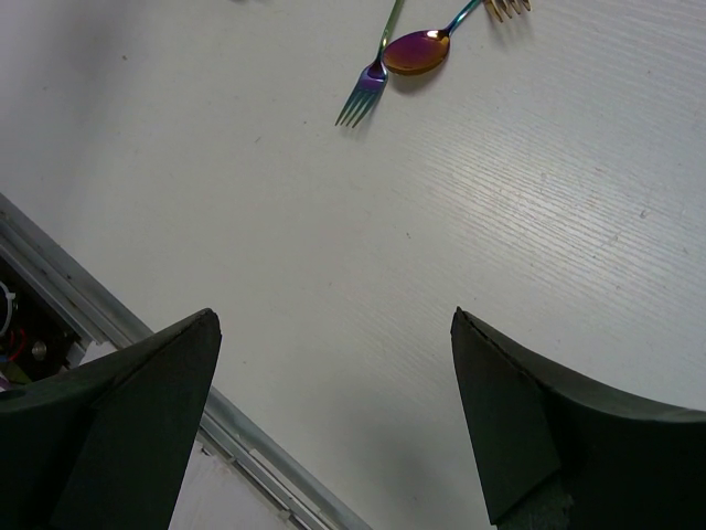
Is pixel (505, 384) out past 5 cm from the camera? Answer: Yes
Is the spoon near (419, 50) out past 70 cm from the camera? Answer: No
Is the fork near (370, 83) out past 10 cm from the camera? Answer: Yes
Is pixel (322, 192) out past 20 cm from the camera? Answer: Yes
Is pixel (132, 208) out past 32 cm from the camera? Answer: Yes
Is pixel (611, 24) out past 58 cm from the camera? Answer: No
